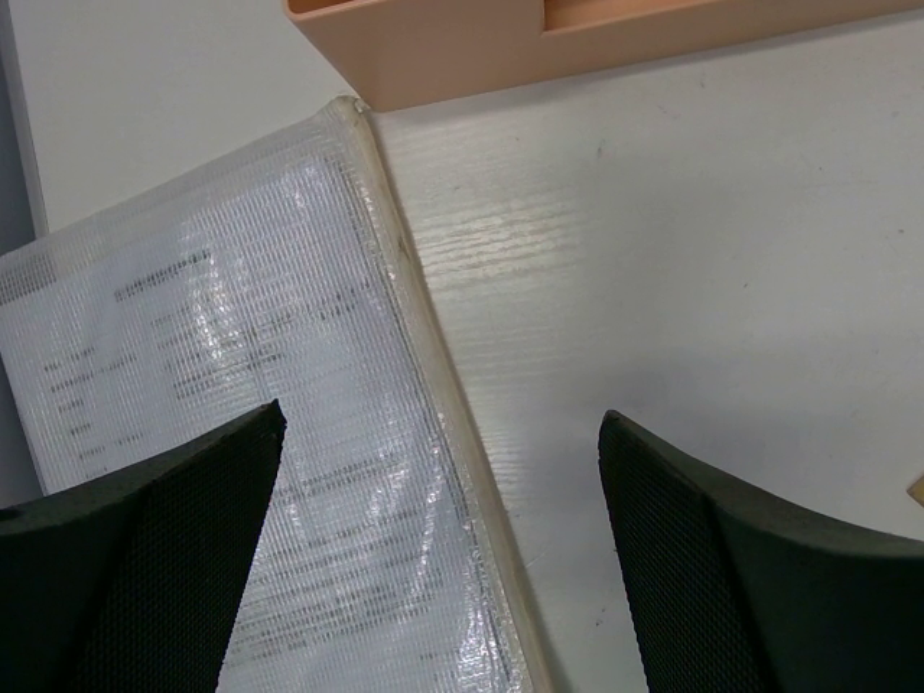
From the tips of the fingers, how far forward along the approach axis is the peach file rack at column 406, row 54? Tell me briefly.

5.6 inches from the fingertips.

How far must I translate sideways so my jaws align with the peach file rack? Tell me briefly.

Roughly 0.6 inches left for the peach file rack.

